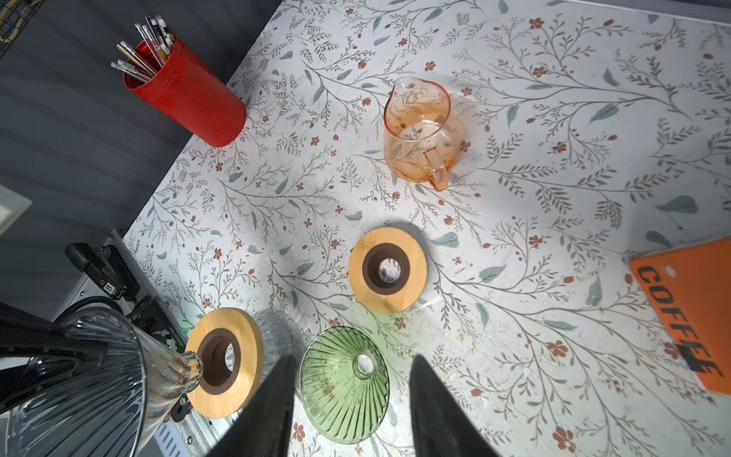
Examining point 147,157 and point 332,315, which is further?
point 147,157

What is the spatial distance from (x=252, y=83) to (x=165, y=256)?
36.5 cm

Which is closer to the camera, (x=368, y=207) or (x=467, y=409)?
(x=467, y=409)

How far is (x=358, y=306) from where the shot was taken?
0.345 meters

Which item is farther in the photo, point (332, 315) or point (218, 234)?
point (218, 234)

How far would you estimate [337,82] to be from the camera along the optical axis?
1.493 ft

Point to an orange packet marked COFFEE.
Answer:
[688,312]

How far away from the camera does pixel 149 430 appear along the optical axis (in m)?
0.152

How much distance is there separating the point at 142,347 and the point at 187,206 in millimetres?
413

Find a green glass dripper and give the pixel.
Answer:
(343, 384)

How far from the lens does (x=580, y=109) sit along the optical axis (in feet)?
1.030

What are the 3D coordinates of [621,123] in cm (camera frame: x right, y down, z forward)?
(31.1, -10.7, 29.5)

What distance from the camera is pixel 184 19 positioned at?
48.8 cm

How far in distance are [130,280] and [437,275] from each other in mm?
564

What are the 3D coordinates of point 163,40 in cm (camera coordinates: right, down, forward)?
(-28.3, -25.6, 38.3)

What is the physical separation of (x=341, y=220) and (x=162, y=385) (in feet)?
0.871

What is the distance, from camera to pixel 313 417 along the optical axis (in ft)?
0.833

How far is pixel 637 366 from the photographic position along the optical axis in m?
0.243

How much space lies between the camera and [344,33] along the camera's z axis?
479 mm
